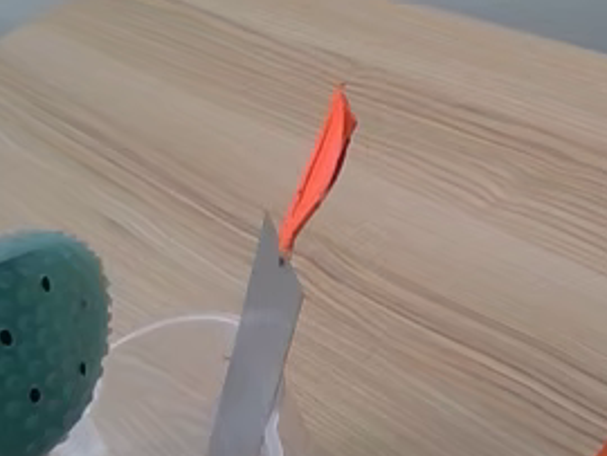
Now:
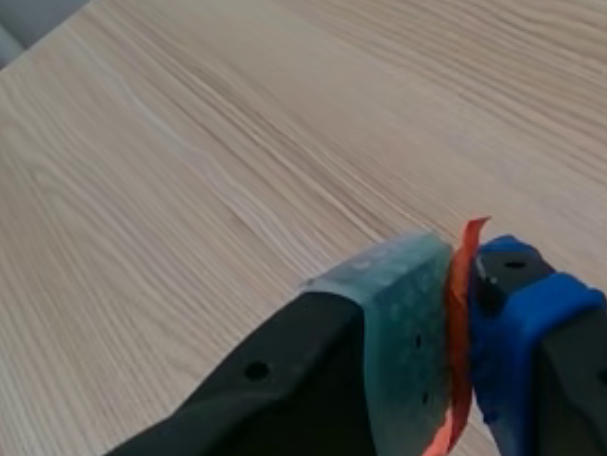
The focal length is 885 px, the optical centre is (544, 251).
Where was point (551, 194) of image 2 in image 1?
[366, 194]
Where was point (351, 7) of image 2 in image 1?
[205, 74]
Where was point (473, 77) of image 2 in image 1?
[306, 121]
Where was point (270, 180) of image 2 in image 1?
[141, 195]
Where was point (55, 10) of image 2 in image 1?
out of view
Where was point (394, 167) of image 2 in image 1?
[245, 182]
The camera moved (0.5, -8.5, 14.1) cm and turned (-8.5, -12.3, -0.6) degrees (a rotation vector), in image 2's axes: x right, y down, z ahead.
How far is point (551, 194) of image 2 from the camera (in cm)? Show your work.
In image 1: (366, 194)
Lens distortion: small
Corrected for the turn = (366, 194) rotated by (8.5, 12.3, 0.6) degrees = (558, 61)
Shift in y = 61 - 194 = -133 px
Pixels from centre = 61 - 251 = -190 px
Depth = (focal length · move down - pixels from centre · move ahead) / shift = (885 · (-8.5) - (-190) · 14.1) / (-133) = (-7522.5 - (-2679)) / (-133) = -4843.5 / (-133) = 36.4 cm
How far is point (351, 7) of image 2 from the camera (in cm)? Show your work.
In image 1: (205, 74)
Lens distortion: small
Corrected for the turn = (205, 74) rotated by (8.5, 12.3, 0.6) degrees = (403, -56)
Shift in y = -56 - 7 = -63 px
Pixels from centre = -56 - 251 = -307 px
Depth = (focal length · move down - pixels from centre · move ahead) / shift = (885 · (-8.5) - (-307) · 14.1) / (-63) = (-7522.5 - (-4328.7)) / (-63) = -3193.8 / (-63) = 50.7 cm
